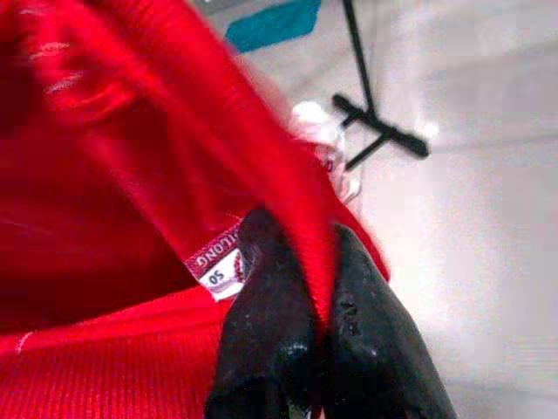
[request] From this vantage point, how far off is the spot at [364, 65], in cm? No need to be exact. Leave out the unit.
[reply] 86
[request] Is the white neck label out past 5 centimetres from the camera? Yes or no?
[reply] yes
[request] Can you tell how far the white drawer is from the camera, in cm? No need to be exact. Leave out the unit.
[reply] no white drawer in this image
